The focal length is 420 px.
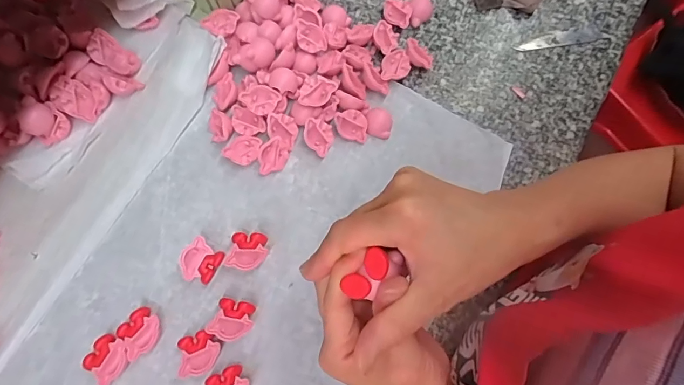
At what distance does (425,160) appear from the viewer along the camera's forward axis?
1.380 feet

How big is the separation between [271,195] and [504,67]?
0.916ft

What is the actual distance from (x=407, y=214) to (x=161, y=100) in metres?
0.312

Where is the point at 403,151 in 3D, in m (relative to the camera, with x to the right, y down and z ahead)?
(0.061, -0.041, 0.421)

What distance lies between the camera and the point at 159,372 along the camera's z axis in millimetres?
364

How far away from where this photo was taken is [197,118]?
1.384ft

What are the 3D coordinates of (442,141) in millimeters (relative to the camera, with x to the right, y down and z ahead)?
(100, -52, 425)

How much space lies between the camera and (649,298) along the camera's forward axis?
0.187 m

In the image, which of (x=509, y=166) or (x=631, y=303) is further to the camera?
(x=509, y=166)

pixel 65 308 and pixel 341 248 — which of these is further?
pixel 65 308

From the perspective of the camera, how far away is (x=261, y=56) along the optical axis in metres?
0.420

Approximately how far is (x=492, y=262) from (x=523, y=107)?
0.269 meters

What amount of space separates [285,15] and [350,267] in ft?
1.022

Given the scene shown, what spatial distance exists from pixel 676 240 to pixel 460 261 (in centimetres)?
11.5

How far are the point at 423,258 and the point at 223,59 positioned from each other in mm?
306

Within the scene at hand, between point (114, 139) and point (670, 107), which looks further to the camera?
point (670, 107)

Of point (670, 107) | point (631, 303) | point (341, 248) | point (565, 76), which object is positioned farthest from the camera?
point (670, 107)

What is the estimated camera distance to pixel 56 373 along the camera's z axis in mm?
360

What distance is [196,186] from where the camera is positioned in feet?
1.337

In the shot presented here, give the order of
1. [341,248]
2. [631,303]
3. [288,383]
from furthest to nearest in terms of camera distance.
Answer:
1. [288,383]
2. [341,248]
3. [631,303]

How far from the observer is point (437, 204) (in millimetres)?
222

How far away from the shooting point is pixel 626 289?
0.201m

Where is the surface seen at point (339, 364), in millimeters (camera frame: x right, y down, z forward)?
(-1, 100, 247)
